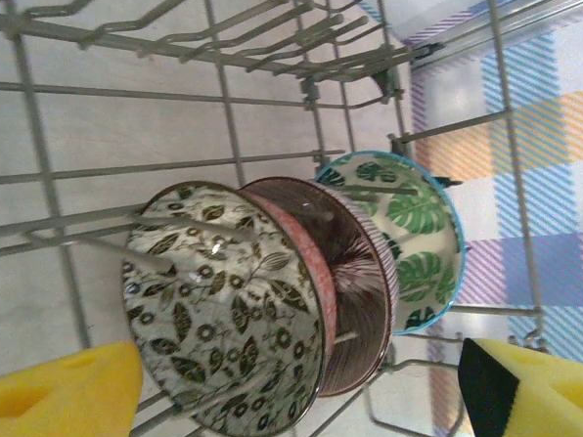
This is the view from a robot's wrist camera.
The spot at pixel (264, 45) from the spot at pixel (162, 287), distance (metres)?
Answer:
0.225
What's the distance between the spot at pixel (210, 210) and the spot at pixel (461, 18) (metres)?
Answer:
0.517
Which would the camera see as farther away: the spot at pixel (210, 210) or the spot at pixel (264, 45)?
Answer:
spot at pixel (264, 45)
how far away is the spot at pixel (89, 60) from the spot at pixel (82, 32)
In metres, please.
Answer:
0.022
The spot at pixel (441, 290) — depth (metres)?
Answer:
0.237
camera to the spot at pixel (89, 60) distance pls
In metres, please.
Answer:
0.216
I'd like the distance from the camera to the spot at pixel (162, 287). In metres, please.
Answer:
0.212
